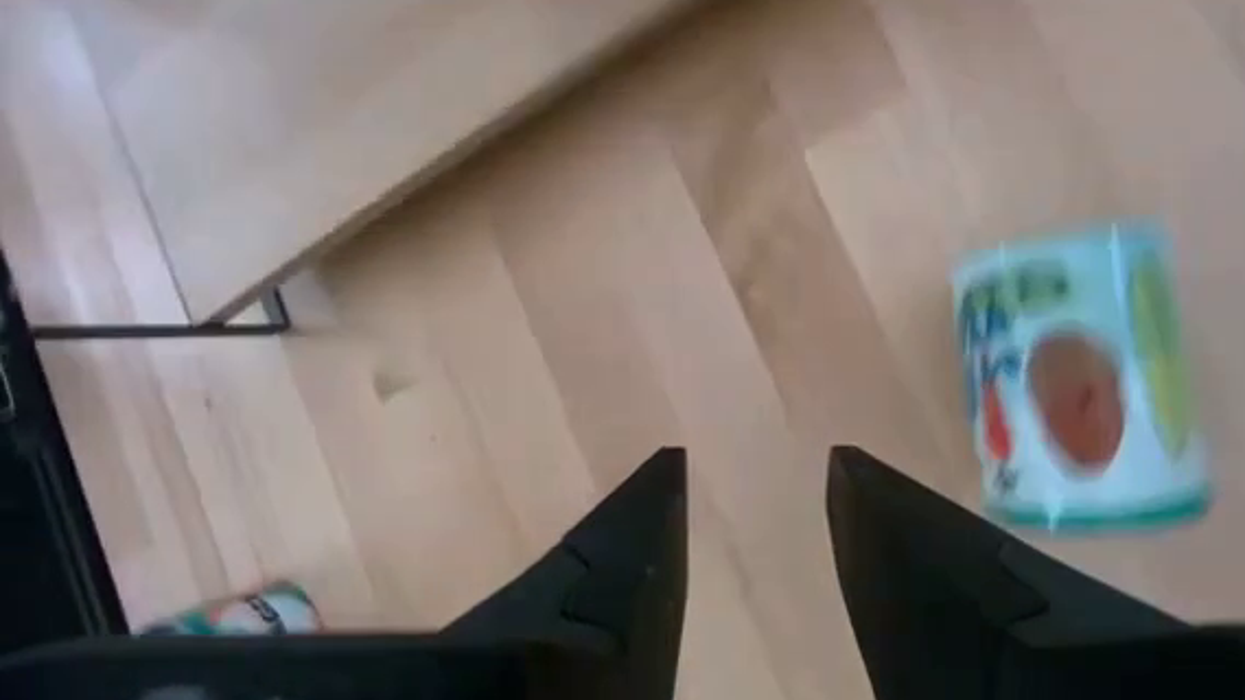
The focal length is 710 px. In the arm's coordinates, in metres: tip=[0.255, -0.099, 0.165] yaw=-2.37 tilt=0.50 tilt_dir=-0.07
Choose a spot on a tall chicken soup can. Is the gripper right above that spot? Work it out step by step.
Tall chicken soup can: pixel (1081, 407)
Spot straight below the gripper: (881, 417)
Error right in the image ≈ 0.061 m
Error up in the image ≈ 0.008 m
Image right, in the arm's axes = (cos(yaw), sin(yaw)) = (cos(-2.37), sin(-2.37)) = (-0.717, -0.697)
Image up, in the arm's axes = (-sin(yaw), cos(yaw)) = (0.697, -0.717)
Move = error right × image right + error up × image up = 0.061 × (-0.717, -0.697) + 0.008 × (0.697, -0.717) = (-0.038, -0.048) m
New position = tip + move = (0.255, -0.099) + (-0.038, -0.048) = (0.217, -0.147) m
Length of the move = √((-0.038)² + (-0.048)²) = 0.061 m
Lined up (within 0.02 m)? 0.061 ≥ 0.02, so no
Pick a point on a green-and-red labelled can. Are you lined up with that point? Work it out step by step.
Green-and-red labelled can: pixel (270, 613)
Spot straight below the gripper: (881, 417)
Error right in the image ≈ -0.286 m
Error up in the image ≈ -0.103 m
Image right, in the arm's axes = (cos(yaw), sin(yaw)) = (cos(-2.37), sin(-2.37)) = (-0.717, -0.697)
Image up, in the arm's axes = (-sin(yaw), cos(yaw)) = (0.697, -0.717)
Move = error right × image right + error up × image up = -0.286 × (-0.717, -0.697) + (-0.103) × (0.697, -0.717) = (0.133, 0.273) m
New position = tip + move = (0.255, -0.099) + (0.133, 0.273) = (0.388, 0.174) m
Length of the move = √(0.133² + 0.273²) = 0.304 m
Lined up (within 0.02 m)? 0.304 ≥ 0.02, so no
